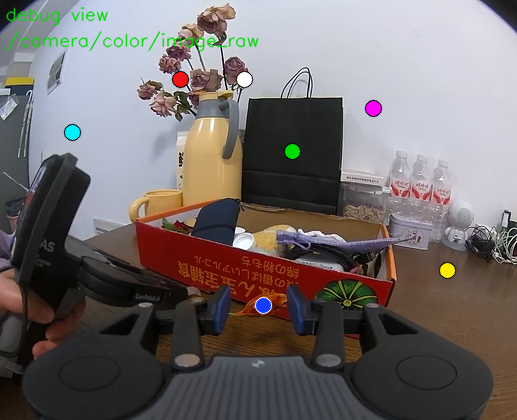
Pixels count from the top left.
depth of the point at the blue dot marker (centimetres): 17.9
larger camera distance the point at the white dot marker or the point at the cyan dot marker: point at the cyan dot marker
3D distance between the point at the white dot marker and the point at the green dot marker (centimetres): 21.0
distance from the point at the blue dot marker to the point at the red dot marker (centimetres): 89.2
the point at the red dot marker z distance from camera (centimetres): 73.1
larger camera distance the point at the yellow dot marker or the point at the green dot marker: point at the green dot marker
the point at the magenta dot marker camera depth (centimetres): 54.6
